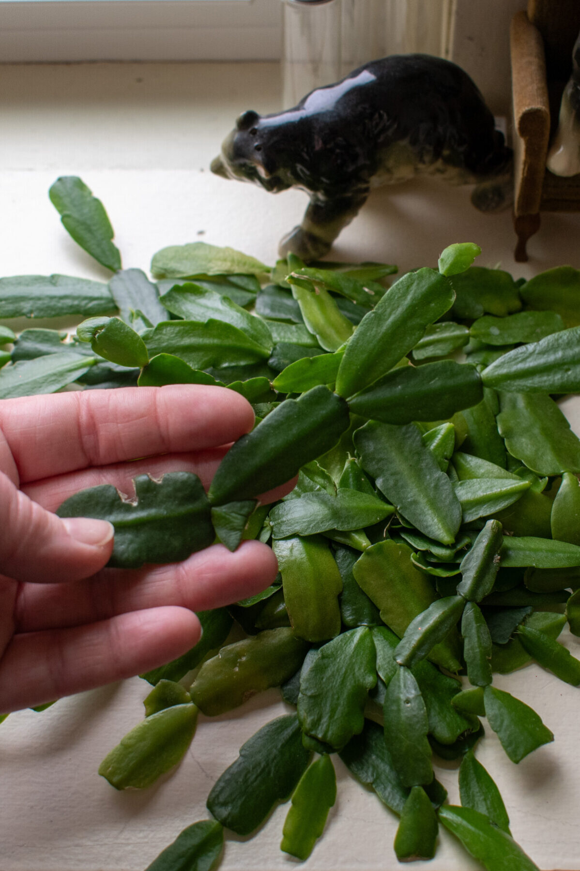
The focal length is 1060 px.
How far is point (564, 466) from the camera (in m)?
0.394
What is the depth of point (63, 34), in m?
0.561
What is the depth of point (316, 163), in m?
0.433
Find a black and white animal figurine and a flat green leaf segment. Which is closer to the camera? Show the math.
Black and white animal figurine: at (371, 143), depth ≈ 43.2 cm
Flat green leaf segment: at (149, 518), depth ≈ 34.2 cm
Compare the depths: 34.2 < 43.2
Closer: flat green leaf segment
